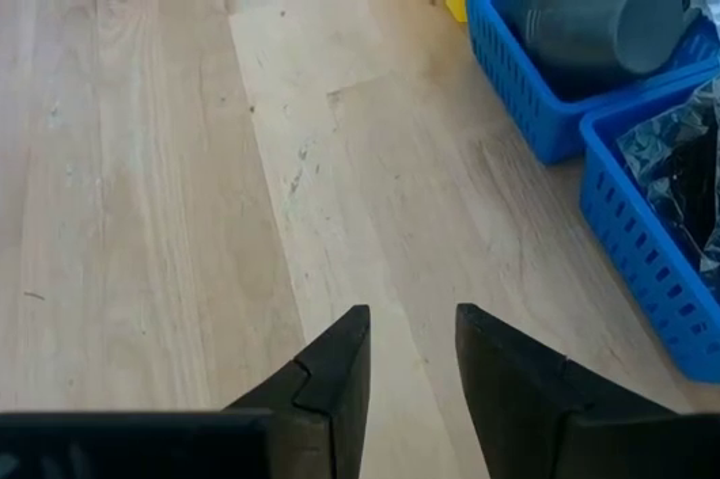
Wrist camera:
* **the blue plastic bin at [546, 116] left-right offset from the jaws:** Right by 6.3 centimetres.
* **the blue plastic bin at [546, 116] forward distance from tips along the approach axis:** 9.4 centimetres.
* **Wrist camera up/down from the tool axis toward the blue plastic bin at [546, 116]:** Up.
